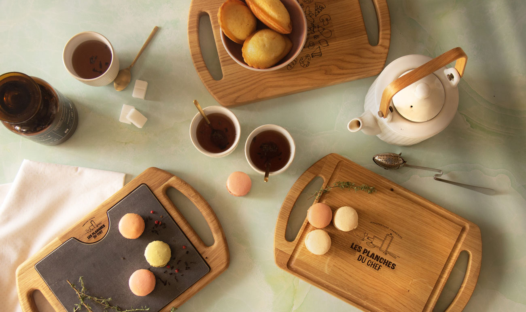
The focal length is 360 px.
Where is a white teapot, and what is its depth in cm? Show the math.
Pixel: (412, 99)
Edge pixels: (351, 131), (467, 58)
Size in the image = √((467 − 351)² + (131 − 58)²) = 137 px
Physical size ≈ 19.7 cm
Distance from the camera = focal length × physical size ÷ size in the image = 360 × 19.7 ÷ 137 = 51.8 cm
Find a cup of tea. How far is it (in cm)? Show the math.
Pixel: (91, 59)
Edge pixels: (68, 40), (114, 79)
Size in the image = √((114 − 68)² + (79 − 40)²) = 60 px
Physical size ≈ 10.0 cm
Distance from the camera = focal length × physical size ÷ size in the image = 360 × 10.0 ÷ 60 = 60.0 cm
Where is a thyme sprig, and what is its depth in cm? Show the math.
Pixel: (95, 299)
Edge pixels: (68, 282), (147, 310)
Size in the image = √((147 − 68)² + (310 − 282)²) = 84 px
Physical size ≈ 13.3 cm
Distance from the camera = focal length × physical size ÷ size in the image = 360 × 13.3 ÷ 84 = 57.0 cm
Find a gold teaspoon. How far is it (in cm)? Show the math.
Pixel: (126, 71)
Edge pixels: (115, 89), (157, 26)
Size in the image = √((157 − 115)² + (89 − 26)²) = 76 px
Physical size ≈ 13.2 cm
Distance from the camera = focal length × physical size ÷ size in the image = 360 × 13.2 ÷ 76 = 62.5 cm
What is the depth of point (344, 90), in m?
0.639
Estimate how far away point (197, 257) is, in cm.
58.6
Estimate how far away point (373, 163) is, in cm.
62.7
